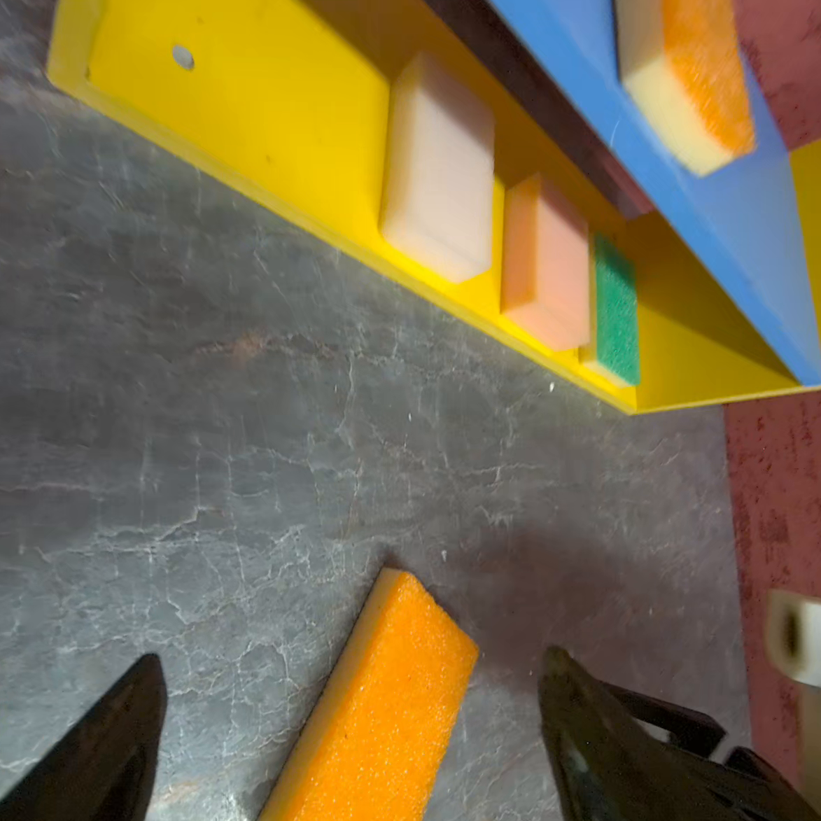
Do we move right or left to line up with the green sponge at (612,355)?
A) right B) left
A)
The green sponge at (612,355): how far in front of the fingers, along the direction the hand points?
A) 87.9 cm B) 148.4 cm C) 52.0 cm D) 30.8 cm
D)
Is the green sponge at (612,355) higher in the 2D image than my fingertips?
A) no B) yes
B)
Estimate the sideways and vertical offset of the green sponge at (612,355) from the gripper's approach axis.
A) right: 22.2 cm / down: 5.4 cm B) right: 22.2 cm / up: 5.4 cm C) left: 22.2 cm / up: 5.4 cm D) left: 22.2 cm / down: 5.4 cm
A)
